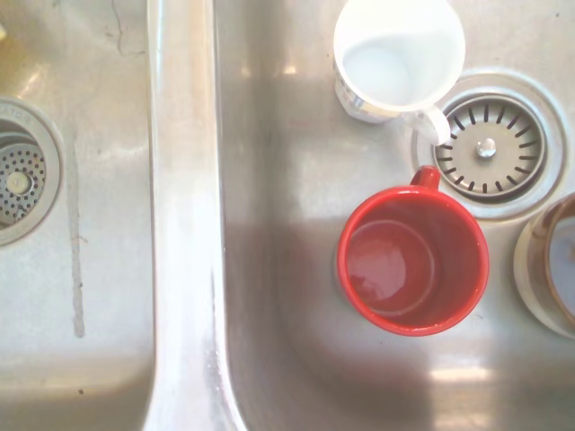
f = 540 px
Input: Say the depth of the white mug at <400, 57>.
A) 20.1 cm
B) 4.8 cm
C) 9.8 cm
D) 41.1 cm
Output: D
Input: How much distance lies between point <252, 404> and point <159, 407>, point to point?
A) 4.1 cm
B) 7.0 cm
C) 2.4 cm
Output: A
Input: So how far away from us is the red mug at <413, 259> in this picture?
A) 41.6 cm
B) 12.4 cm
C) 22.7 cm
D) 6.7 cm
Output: A
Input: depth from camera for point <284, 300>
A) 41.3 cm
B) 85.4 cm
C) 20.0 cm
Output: A
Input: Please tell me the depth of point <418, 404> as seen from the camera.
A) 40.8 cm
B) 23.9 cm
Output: A
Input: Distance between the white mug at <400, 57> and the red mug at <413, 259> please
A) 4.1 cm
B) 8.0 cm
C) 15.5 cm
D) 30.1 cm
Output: C
